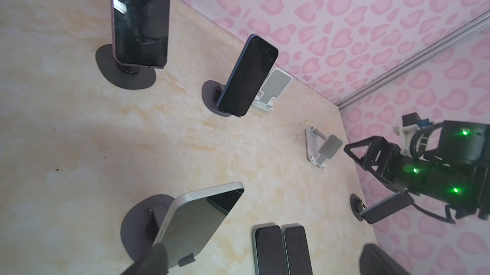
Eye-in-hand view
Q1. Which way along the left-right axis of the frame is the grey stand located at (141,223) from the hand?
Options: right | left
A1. left

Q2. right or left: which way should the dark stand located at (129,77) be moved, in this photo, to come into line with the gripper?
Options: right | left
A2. right

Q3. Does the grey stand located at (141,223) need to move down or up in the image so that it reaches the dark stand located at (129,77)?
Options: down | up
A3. up

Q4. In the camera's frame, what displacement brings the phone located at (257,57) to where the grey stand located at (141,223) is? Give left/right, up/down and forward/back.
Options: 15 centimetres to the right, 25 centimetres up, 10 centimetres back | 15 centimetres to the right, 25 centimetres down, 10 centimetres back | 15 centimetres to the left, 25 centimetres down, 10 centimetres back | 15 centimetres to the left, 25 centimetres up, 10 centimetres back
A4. 15 centimetres to the left, 25 centimetres down, 10 centimetres back

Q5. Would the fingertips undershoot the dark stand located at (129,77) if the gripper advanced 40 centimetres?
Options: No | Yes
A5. No

